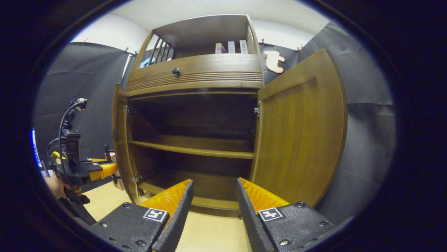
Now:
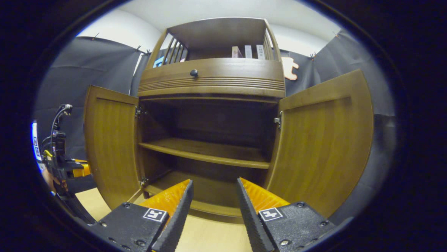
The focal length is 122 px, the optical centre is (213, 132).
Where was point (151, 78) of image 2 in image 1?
[137, 78]
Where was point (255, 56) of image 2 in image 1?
[238, 51]
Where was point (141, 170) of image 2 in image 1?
[134, 168]
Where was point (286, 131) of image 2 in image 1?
[264, 120]
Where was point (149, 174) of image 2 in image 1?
[142, 171]
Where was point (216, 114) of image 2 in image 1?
[203, 109]
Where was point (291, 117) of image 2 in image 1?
[267, 105]
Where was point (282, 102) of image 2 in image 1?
[259, 93]
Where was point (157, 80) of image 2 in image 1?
[143, 80]
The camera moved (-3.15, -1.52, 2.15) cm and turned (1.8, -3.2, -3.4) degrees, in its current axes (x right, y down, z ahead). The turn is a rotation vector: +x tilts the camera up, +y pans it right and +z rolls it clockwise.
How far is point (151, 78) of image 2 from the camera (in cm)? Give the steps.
In image 1: (137, 78)
Lens distortion: too large to triangulate
Estimated depth ~ 41.3 cm
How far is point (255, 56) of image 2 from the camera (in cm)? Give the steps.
In image 1: (238, 51)
Lens distortion: too large to triangulate
Estimated depth ~ 61.2 cm
